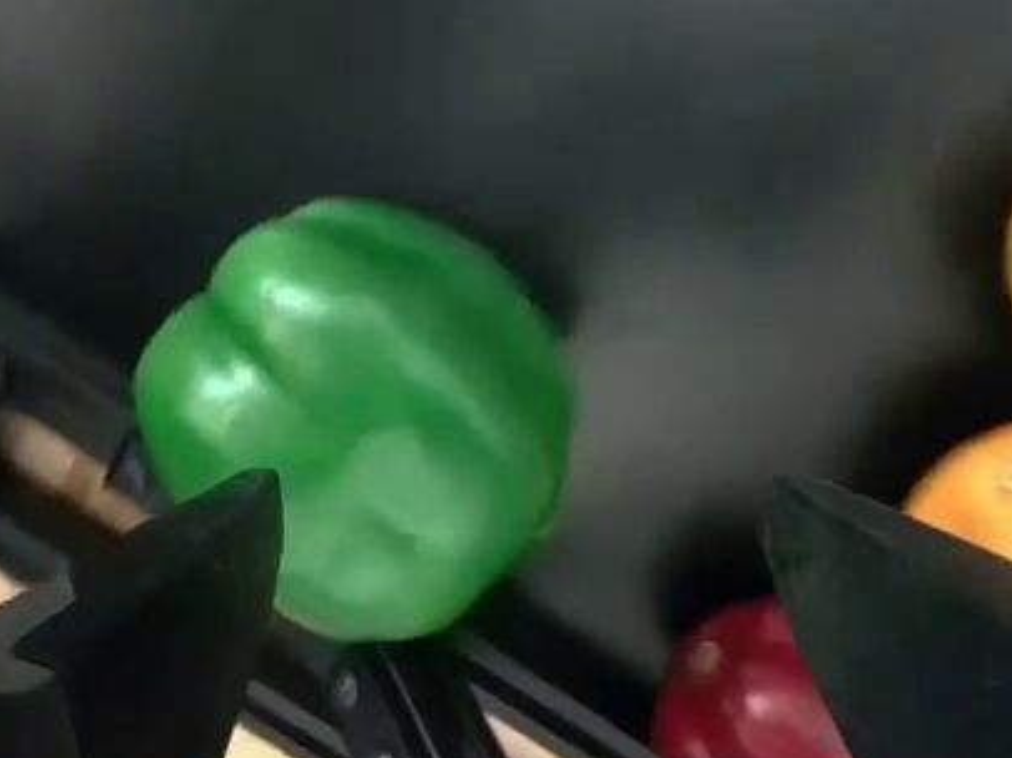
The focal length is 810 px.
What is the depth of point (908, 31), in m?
0.157
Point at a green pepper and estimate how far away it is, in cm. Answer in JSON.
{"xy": [357, 367], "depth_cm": 13.7}
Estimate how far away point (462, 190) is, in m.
0.186
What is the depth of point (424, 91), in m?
0.179
